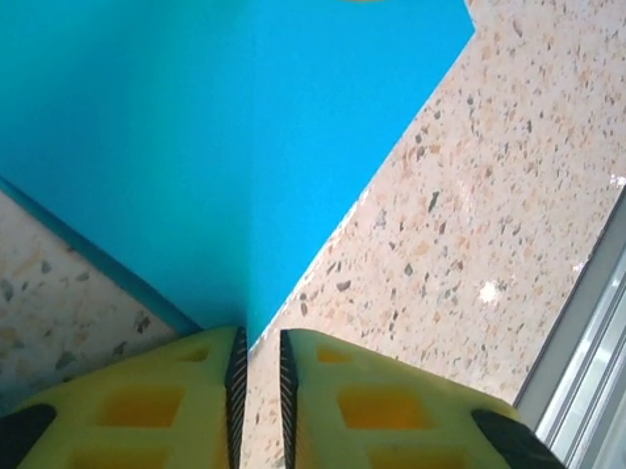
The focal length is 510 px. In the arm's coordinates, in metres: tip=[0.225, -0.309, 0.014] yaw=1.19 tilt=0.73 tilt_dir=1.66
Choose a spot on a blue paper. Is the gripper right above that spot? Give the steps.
Blue paper: at (195, 113)
Spot straight below the gripper: (247, 344)
Gap right in the picture ~ -0.011 m
Gap up in the picture ~ 0.044 m
Picture right, in the arm's axes = (cos(yaw), sin(yaw)) = (cos(1.19), sin(1.19)) = (0.372, 0.928)
Picture up, in the arm's axes = (-sin(yaw), cos(yaw)) = (-0.928, 0.372)
Move = gap right * picture right + gap up * picture up = -0.011 * (0.372, 0.928) + 0.044 * (-0.928, 0.372) = (-0.045, 0.006) m
Target = tip + move = (0.225, -0.309) + (-0.045, 0.006) = (0.180, -0.303) m
Length of the move = sqrt((-0.045)**2 + 0.006**2) = 0.045 m
Lined up (within 0.02 m)? 0.045 >= 0.02, so no
